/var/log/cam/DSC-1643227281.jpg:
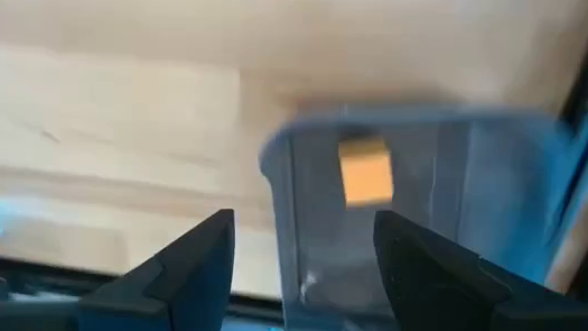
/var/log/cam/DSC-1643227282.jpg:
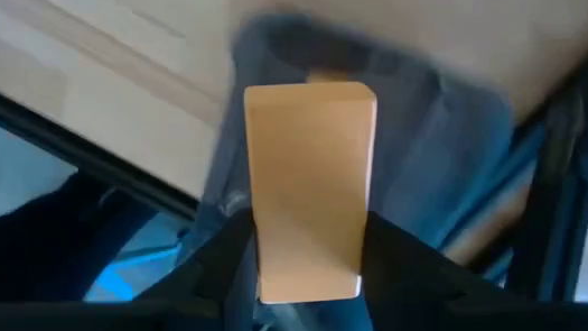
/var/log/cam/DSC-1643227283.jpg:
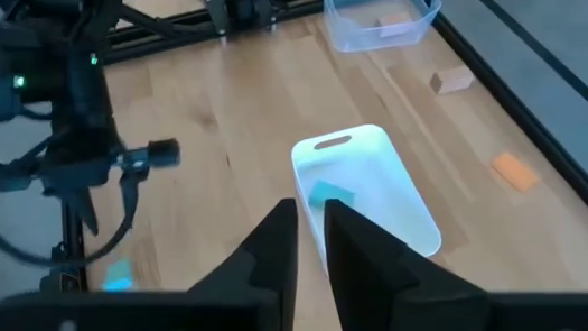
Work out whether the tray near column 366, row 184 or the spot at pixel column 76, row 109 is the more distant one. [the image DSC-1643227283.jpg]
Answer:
My answer is the tray near column 366, row 184.
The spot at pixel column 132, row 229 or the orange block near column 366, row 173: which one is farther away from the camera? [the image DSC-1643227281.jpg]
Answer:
I'd go with the spot at pixel column 132, row 229.
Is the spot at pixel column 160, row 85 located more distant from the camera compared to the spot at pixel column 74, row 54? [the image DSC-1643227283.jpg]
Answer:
yes
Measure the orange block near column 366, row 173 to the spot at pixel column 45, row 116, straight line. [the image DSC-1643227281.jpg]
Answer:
Straight line: 24.3cm.
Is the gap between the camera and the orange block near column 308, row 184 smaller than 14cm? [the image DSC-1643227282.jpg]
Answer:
yes
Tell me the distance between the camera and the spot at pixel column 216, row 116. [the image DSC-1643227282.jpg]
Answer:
It's roughly 28.6cm from the lens.
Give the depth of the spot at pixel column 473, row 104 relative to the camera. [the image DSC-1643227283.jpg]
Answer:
Maybe 65.7cm.
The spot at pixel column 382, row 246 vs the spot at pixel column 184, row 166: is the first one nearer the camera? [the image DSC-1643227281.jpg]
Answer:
yes
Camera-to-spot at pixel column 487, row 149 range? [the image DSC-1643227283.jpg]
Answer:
61.0cm.
